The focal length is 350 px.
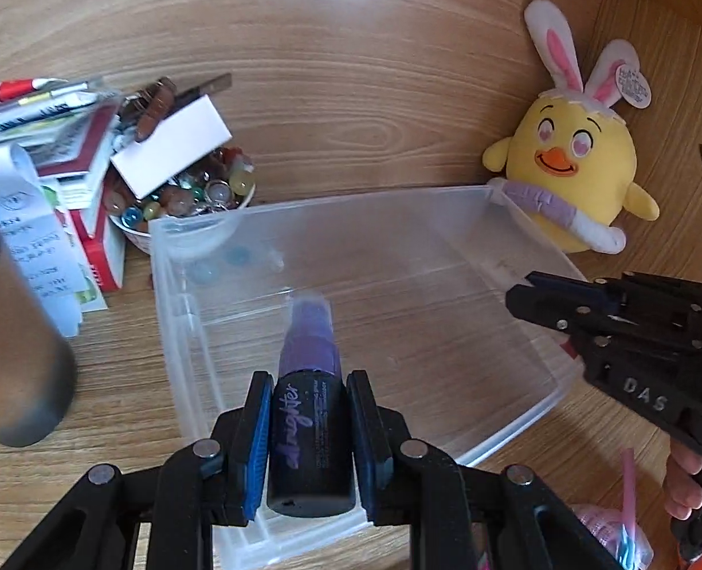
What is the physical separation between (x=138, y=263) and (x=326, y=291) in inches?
5.84

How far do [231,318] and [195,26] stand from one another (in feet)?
0.712

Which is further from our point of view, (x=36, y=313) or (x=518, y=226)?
(x=518, y=226)

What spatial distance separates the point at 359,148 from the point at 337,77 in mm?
79

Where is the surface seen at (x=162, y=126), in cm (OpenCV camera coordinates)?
(-11.0, -9.6, 17.3)

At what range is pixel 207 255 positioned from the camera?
0.200 meters

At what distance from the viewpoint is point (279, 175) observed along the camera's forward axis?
1.026ft

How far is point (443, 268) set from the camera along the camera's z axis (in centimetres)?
29.8

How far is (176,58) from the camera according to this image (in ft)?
0.651

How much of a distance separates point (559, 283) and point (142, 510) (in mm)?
201

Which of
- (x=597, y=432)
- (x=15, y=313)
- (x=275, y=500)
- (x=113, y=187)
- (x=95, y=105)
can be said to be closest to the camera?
(x=275, y=500)

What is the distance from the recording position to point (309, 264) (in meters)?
0.239

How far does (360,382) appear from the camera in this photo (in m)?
0.105

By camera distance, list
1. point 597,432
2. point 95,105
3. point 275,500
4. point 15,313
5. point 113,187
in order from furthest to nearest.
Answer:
1. point 597,432
2. point 113,187
3. point 95,105
4. point 15,313
5. point 275,500

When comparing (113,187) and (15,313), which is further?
(113,187)

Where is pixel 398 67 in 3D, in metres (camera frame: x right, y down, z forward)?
(0.049, -0.198, 0.277)

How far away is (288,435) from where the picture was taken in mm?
89

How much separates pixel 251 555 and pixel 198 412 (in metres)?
0.054

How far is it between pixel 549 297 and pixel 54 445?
287mm

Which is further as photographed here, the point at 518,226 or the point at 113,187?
the point at 518,226

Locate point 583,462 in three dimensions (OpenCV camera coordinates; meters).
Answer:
(0.178, 0.128, 0.195)

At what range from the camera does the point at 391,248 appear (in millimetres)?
263

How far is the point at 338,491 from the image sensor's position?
0.079 meters
